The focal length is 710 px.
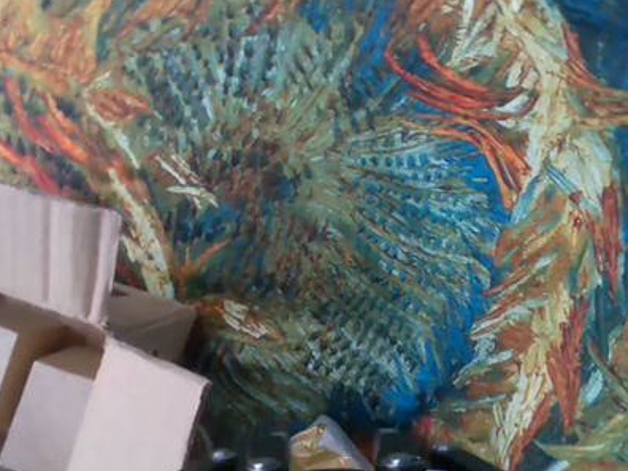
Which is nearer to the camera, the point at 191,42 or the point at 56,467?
the point at 56,467

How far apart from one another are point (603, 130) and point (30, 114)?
0.35m

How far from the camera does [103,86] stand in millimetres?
453

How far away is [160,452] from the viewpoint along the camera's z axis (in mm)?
279

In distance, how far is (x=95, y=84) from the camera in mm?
453

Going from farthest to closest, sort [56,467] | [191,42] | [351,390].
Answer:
[191,42], [351,390], [56,467]

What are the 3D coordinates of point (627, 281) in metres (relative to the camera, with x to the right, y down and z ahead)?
(0.185, 0.027, 0.417)

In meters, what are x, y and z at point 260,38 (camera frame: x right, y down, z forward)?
(-0.033, -0.121, 0.446)

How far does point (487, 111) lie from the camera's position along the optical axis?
1.416 feet

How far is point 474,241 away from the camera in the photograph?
16.81 inches

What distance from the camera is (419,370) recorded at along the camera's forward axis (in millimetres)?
420

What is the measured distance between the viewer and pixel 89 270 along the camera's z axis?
28.5 cm

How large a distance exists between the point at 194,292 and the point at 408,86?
181mm

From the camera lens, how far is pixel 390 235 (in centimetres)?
42.8

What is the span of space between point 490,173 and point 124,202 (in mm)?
224

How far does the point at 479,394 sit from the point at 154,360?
21.4 cm

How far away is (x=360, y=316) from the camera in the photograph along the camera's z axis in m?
0.43

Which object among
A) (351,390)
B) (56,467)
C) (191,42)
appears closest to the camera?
(56,467)

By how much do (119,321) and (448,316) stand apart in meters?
0.19

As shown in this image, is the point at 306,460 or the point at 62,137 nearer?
the point at 306,460

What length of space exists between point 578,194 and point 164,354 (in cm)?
25.6

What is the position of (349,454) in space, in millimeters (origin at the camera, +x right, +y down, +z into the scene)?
(20, 119, 389)

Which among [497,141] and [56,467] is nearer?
[56,467]
